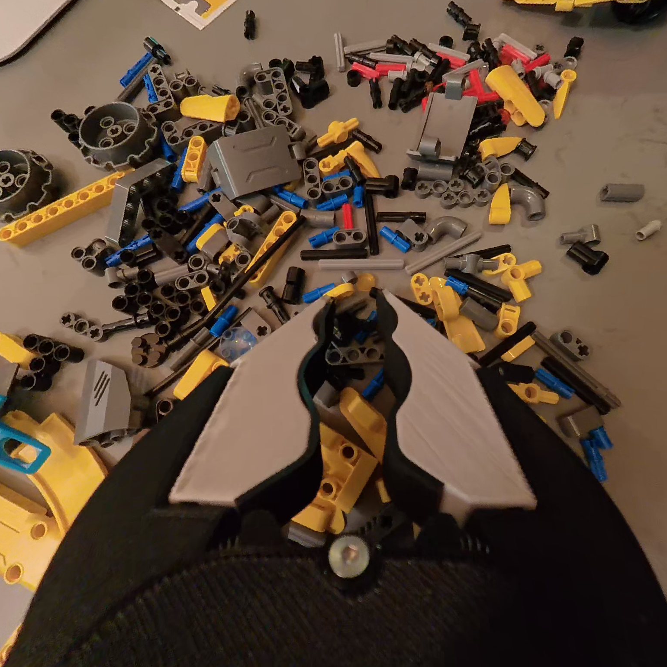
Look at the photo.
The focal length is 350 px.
Question: farther from camera: the point at <612, 243> or the point at <520, 46>?
Answer: The point at <520, 46>.

Question: farther from camera: the point at <553, 316> or the point at <120, 236>?
Answer: The point at <120, 236>.

Question: farther from camera: the point at <375, 90> or the point at <465, 255>?
Answer: The point at <375, 90>.

Question: From where this photo was taken, how far away is the point at <158, 240>?
Answer: Roughly 17.0 cm.

